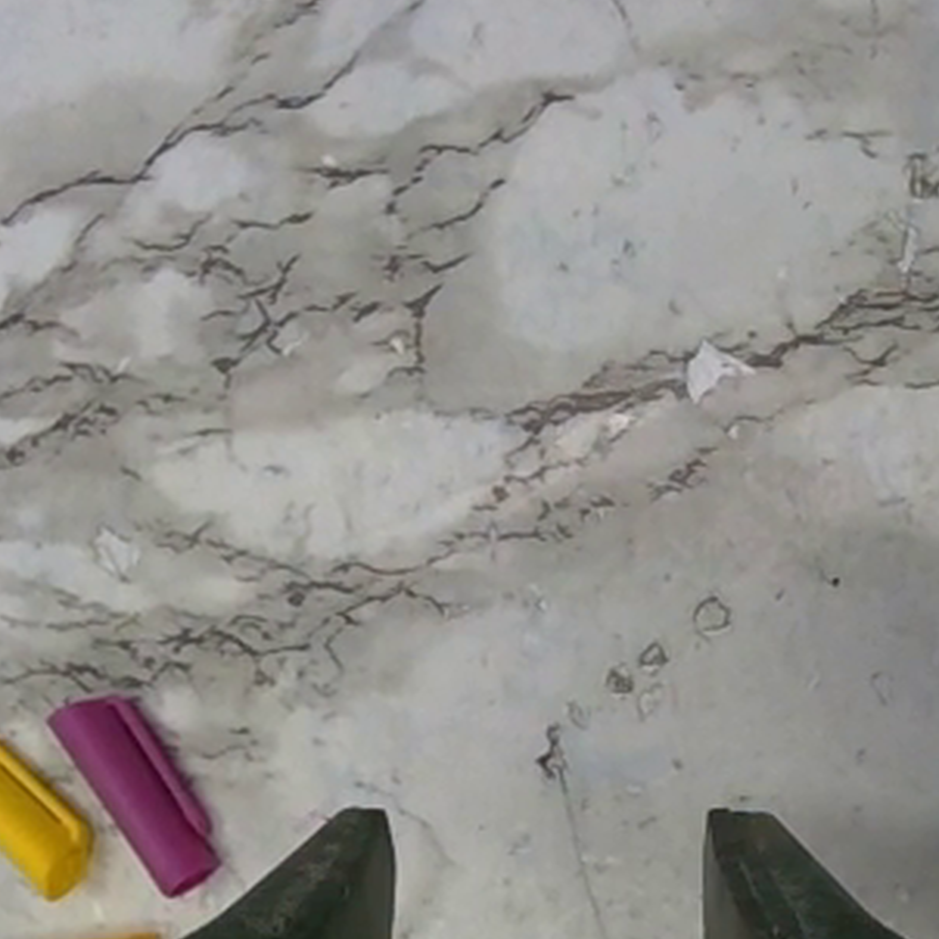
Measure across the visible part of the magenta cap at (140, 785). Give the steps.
Real size ≈ 4.1 cm
Edges: (82, 700), (203, 877)
Size in the image = √((203 − 82)² + (877 − 700)²) = 214 px
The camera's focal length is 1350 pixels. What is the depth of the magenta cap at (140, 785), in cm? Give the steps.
Distance from the camera = focal length × real size ÷ size in the image = 1350 × 4.1 ÷ 214 = 25.9 cm
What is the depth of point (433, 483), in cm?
22.8
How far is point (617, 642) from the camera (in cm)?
21.6
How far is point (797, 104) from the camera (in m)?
0.199
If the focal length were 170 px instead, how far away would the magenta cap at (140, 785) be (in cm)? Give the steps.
Distance from the camera = focal length × real size ÷ size in the image = 170 × 4.1 ÷ 214 = 3.3 cm
